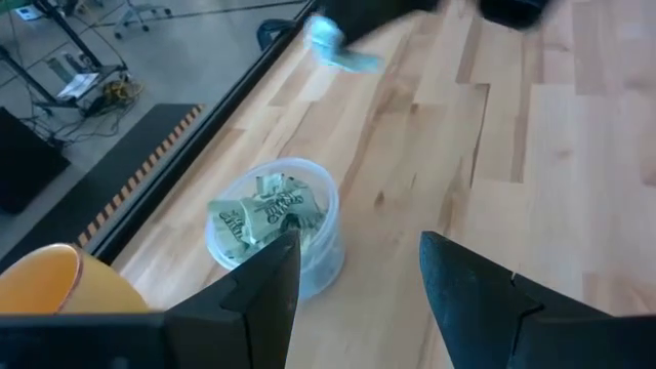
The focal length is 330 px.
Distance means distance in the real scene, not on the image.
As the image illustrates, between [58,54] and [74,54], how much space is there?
0.409ft

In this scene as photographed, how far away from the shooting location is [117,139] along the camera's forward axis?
2.321m

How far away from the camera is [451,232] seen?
0.968 feet

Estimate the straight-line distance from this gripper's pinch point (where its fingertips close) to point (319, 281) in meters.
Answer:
0.167

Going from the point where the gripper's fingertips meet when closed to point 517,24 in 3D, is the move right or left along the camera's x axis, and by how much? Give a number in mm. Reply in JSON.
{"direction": "right", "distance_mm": 96}

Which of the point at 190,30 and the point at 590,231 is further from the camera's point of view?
the point at 190,30

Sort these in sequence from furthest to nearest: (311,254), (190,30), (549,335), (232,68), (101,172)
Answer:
1. (190,30)
2. (232,68)
3. (101,172)
4. (311,254)
5. (549,335)

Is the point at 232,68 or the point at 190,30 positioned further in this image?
the point at 190,30

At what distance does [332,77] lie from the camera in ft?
1.670

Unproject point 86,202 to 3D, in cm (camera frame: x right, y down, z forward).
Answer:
(-143.5, 8.7, 193.1)

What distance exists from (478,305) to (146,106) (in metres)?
2.933

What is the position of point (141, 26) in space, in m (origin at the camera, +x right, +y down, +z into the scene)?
(-2.126, -1.816, 3.695)

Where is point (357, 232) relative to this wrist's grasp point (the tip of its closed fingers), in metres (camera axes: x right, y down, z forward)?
(0.015, 0.024, 0.212)

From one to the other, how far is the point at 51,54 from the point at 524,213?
13.361 feet

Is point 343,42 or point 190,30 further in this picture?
point 190,30

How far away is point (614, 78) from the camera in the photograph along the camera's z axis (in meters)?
0.360

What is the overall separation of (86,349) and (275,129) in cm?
44.0

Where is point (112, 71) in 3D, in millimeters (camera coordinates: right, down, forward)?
(-1904, -1013, 2861)

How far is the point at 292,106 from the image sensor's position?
1.602ft

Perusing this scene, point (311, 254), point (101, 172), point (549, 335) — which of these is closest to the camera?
point (549, 335)

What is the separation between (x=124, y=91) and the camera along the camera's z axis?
2.722 m

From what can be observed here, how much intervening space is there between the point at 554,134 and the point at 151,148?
2.258m

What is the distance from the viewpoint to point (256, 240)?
227 millimetres

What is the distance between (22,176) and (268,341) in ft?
9.157

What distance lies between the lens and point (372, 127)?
41.3 centimetres

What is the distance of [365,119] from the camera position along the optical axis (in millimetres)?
427

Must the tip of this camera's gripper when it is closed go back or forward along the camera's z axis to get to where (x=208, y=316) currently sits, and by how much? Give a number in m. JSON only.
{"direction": "back", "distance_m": 0.053}
